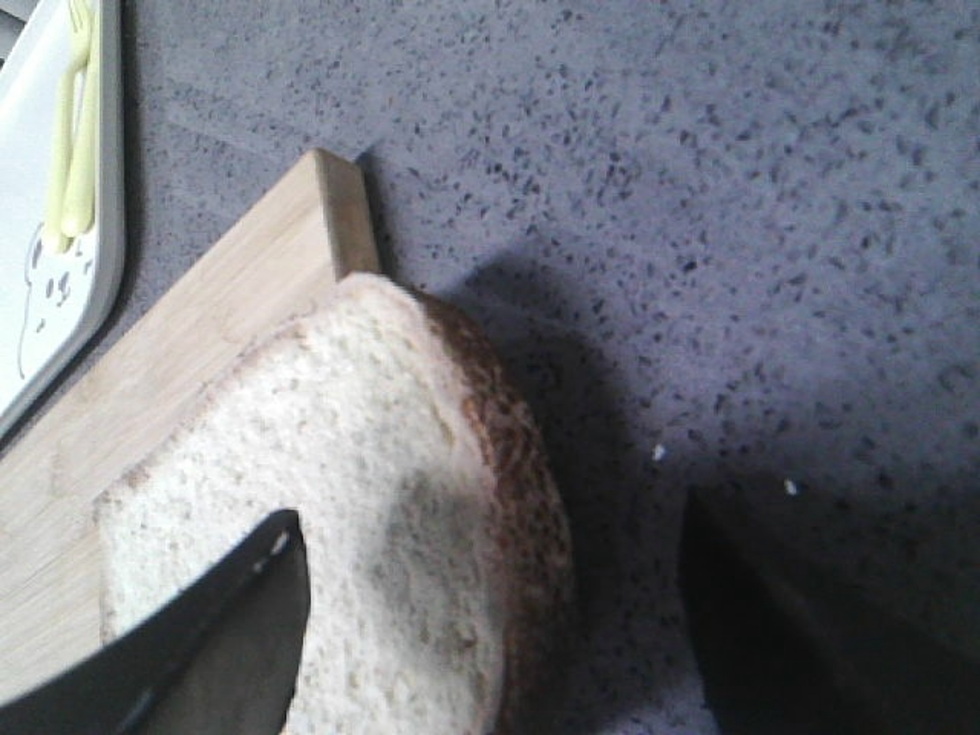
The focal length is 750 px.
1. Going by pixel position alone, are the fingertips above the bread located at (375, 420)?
no
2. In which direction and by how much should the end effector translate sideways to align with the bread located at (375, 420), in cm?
2.4 centimetres left
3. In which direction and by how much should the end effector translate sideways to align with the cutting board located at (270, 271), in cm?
6.4 centimetres left
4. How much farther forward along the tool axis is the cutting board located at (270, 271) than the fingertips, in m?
0.107 metres
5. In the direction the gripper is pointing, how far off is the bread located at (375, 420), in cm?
2.9 centimetres
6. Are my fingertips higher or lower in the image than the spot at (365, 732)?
higher
